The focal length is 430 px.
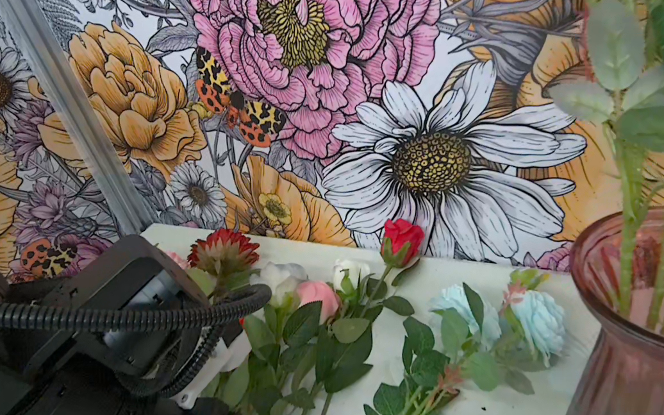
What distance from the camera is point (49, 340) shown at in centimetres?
23.6

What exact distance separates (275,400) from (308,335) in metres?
0.07

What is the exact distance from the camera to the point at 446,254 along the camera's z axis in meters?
0.61

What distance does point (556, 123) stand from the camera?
44.4cm

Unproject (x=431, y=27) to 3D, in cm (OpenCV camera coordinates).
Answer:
(10.7, -17.9, 45.0)

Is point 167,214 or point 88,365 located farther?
point 167,214

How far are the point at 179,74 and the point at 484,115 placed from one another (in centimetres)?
44.8

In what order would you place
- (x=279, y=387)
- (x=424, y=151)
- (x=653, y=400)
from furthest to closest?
1. (x=424, y=151)
2. (x=279, y=387)
3. (x=653, y=400)

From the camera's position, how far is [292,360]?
18.45 inches

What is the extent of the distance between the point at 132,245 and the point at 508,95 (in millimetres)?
383

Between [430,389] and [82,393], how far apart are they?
28.9 centimetres

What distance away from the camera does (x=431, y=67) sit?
472mm

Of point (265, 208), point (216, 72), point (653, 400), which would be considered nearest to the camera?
point (653, 400)

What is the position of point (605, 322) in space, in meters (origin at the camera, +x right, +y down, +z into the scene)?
(0.133, 0.052, 0.203)

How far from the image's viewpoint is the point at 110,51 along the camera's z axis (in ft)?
2.28

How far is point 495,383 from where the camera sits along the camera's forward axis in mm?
372

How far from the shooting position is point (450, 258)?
58.3 centimetres

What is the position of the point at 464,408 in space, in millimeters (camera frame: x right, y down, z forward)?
(128, 179, 407)

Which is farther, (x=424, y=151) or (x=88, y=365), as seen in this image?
(x=424, y=151)

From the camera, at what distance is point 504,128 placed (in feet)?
1.54

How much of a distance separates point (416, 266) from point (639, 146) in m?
0.41

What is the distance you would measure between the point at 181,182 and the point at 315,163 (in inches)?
12.09

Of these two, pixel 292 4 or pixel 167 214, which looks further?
pixel 167 214
